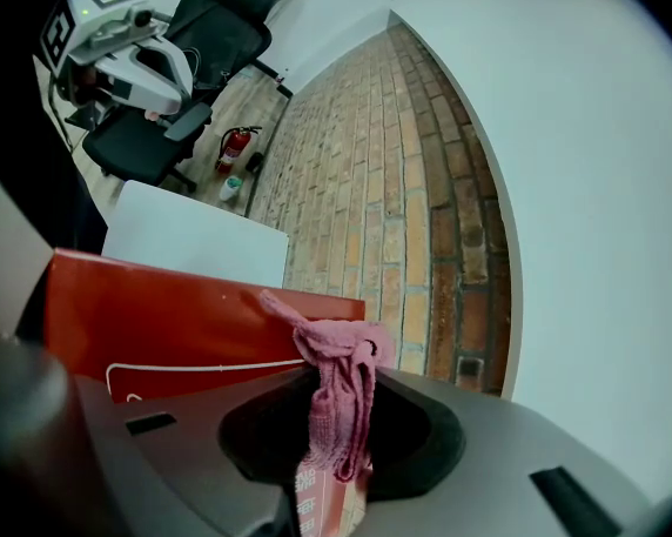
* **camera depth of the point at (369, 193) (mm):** 484
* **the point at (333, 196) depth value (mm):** 591
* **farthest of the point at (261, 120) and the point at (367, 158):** point at (261, 120)
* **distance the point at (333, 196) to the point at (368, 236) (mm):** 233
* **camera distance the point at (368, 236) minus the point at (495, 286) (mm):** 216
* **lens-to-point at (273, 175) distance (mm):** 1065
